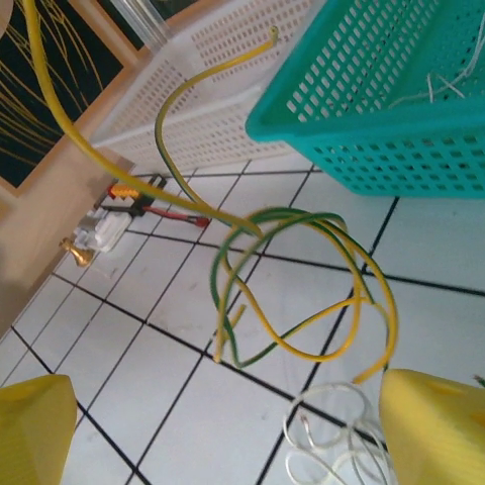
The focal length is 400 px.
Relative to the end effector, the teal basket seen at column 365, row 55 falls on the right.
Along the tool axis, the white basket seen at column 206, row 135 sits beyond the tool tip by 37 cm.
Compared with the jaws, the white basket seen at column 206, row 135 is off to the left.
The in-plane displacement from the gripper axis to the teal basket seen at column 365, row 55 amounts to 13 cm to the right and 7 cm up.
